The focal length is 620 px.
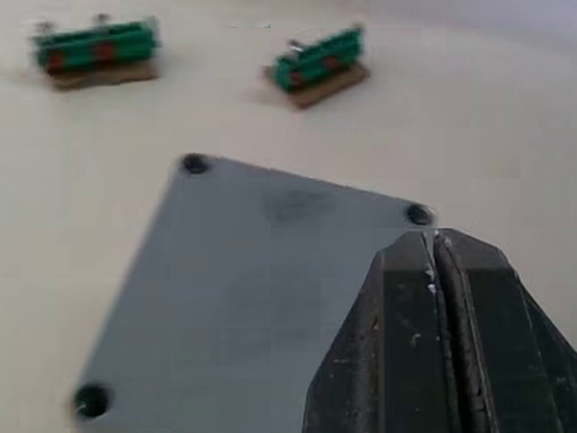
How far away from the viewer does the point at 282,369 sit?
0.397 ft

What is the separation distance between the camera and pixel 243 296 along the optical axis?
131 millimetres

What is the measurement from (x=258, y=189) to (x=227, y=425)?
0.189ft

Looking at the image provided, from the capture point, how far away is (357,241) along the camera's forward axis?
0.467 ft

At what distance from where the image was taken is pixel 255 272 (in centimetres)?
13.5

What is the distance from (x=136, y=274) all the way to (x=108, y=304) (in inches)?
2.01

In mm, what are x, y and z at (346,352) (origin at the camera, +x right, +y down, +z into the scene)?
(6, 15, 68)

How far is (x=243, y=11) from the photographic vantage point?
0.917 feet

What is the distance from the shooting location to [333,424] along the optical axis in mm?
61

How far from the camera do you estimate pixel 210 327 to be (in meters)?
0.126

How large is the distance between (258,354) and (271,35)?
0.184 meters

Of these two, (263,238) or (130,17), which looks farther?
(130,17)

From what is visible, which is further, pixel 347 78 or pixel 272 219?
pixel 347 78

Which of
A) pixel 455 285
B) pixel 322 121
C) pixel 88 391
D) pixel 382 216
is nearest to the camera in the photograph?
pixel 455 285

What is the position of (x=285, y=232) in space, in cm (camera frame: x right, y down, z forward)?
(0.0, 0.4, 14.3)

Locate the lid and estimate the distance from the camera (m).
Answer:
(254, 296), 0.131 m

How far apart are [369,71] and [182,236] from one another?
151 mm

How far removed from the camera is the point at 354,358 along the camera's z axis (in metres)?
0.066
